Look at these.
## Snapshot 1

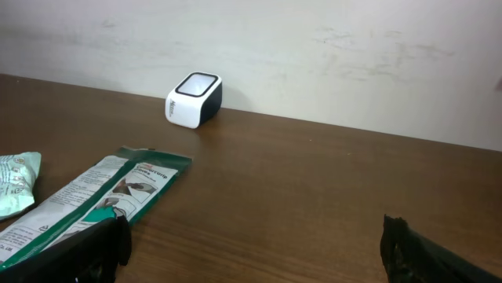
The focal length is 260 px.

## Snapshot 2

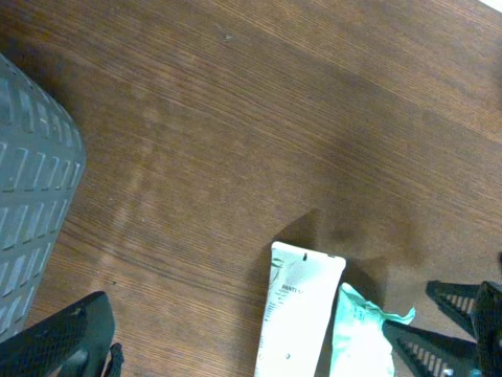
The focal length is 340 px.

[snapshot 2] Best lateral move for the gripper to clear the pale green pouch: left.
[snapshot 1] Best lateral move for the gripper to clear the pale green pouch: right.
